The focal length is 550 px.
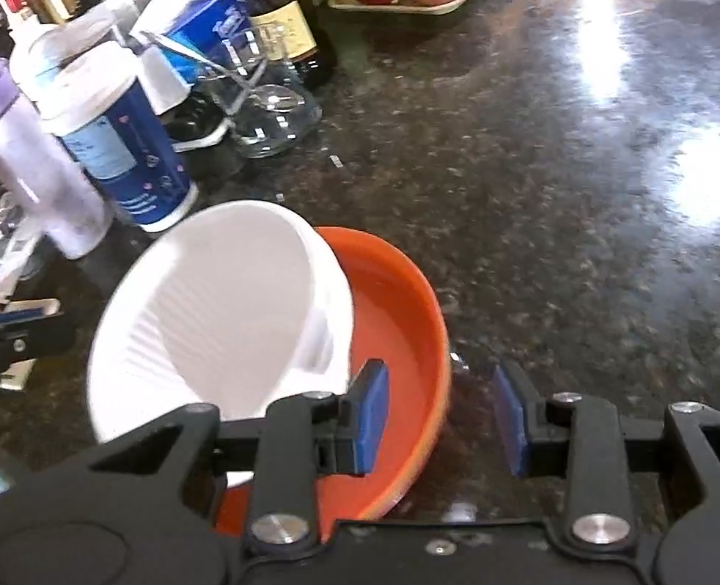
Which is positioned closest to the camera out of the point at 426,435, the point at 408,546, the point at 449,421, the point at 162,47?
the point at 408,546

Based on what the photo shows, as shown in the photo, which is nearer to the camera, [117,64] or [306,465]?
[306,465]

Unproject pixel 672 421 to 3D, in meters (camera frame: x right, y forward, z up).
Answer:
(0.050, 0.077, -0.022)

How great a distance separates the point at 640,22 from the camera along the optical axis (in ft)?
1.302

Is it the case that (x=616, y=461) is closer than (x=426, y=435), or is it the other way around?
(x=616, y=461)

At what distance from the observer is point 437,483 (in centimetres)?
24.2

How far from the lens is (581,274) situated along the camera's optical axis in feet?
0.912

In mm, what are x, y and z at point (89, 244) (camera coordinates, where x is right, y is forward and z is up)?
(-257, 470, 39)

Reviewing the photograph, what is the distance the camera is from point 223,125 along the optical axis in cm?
47.1

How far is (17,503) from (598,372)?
0.799 feet

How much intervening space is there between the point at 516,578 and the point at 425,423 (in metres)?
0.178

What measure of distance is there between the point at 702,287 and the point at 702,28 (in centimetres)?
28.4

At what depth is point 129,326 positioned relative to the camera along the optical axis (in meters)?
0.254

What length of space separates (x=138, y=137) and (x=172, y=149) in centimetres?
4.4

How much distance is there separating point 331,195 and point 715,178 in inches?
10.36

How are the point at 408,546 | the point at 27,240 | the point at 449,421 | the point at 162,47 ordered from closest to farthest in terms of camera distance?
the point at 408,546 < the point at 449,421 < the point at 162,47 < the point at 27,240

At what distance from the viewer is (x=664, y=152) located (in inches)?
11.97

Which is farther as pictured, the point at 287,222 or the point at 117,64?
the point at 117,64

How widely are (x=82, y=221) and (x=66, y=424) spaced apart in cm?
19.3

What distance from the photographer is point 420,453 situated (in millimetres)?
219

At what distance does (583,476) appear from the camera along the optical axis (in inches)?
2.61

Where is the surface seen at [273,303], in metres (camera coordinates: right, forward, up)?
(-0.041, 0.259, -0.006)

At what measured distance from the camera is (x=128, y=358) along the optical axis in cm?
24.9
